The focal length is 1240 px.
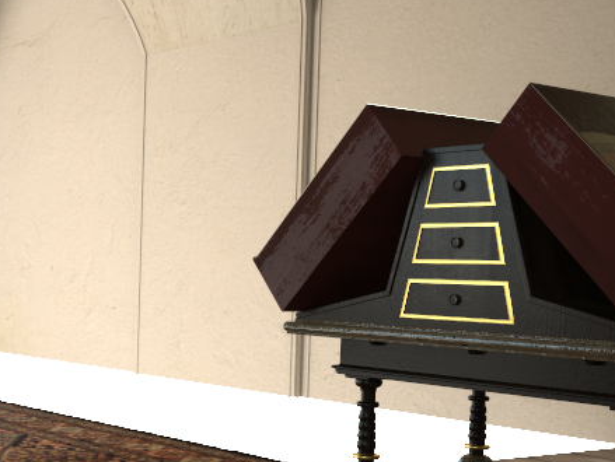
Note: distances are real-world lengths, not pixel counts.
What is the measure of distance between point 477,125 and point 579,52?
6.97 metres

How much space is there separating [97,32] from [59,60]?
1.05m

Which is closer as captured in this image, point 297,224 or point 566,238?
point 566,238

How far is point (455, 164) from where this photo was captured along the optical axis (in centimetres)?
424

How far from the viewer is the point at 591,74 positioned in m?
11.3

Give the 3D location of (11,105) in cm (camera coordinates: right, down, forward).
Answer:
(-460, -197, 1917)

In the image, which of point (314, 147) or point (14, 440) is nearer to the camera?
point (14, 440)

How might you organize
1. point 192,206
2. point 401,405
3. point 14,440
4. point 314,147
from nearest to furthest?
point 14,440 < point 401,405 < point 314,147 < point 192,206

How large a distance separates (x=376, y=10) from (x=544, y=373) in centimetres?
964

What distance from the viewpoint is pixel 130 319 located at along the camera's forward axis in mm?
16478

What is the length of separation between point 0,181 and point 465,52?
947 cm

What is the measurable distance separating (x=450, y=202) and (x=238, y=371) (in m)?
10.6

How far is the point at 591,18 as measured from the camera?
447 inches

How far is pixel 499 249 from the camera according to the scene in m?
4.08

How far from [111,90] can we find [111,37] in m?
0.73

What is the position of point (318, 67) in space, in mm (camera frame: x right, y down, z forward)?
(107, -1787, 13924)

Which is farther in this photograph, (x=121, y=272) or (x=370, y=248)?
(x=121, y=272)

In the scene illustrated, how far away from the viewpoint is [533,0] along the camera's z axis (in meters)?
11.8

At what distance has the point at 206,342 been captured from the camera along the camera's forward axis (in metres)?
15.1

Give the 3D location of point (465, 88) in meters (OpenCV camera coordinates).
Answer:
(1.50, -1.36, 12.36)

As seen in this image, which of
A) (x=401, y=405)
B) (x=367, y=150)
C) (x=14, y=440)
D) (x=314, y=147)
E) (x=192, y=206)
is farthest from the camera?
(x=192, y=206)

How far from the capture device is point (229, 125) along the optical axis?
1493 cm

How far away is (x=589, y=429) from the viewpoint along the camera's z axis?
36.4 feet
